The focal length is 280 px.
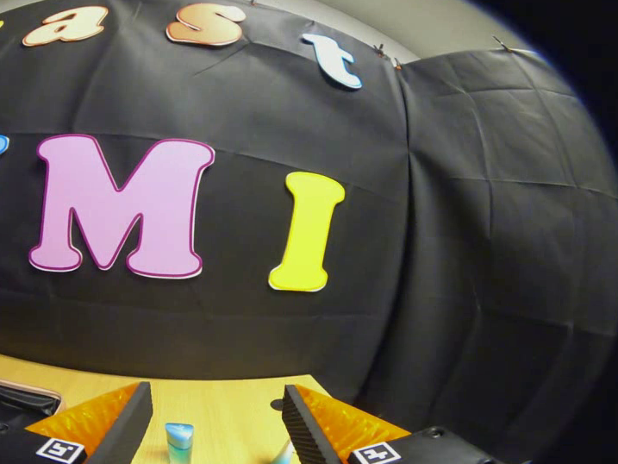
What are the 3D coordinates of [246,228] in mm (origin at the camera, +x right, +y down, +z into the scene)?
(-126, -10, 553)

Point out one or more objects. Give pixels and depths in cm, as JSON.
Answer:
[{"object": "upright blue bottle", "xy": [180, 448], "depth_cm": 21.1}]

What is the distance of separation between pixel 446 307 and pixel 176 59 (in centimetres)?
99.8

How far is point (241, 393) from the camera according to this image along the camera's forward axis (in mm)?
548

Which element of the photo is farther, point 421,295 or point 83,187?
point 421,295

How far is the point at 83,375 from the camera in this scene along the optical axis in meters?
0.401

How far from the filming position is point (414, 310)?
776 mm

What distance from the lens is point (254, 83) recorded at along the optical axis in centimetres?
57.4

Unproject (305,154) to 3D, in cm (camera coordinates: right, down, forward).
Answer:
(0.2, -20.6, 63.6)

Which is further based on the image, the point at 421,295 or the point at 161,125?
the point at 421,295

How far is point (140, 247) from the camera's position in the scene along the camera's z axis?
43.5 centimetres

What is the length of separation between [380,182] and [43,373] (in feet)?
3.530

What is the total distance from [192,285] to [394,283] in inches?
23.75

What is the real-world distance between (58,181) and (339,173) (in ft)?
2.068

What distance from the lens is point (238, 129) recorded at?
1.781ft

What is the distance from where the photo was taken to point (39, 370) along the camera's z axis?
0.330 meters

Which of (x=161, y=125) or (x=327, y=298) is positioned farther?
(x=327, y=298)

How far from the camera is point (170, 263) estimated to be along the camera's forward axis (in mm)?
468
